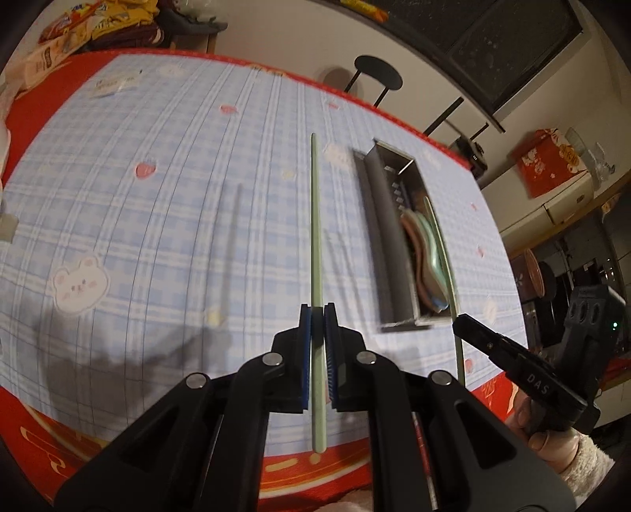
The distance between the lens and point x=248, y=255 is 22.3 centimeters.
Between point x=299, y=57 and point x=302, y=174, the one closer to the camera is point x=302, y=174.
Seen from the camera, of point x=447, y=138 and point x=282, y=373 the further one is point x=447, y=138.
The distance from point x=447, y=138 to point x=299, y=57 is 113.2 centimeters.
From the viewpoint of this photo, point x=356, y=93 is 111.1 centimeters away.
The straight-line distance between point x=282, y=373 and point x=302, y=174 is 26.7 centimeters.
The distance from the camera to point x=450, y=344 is 29.4 centimeters.
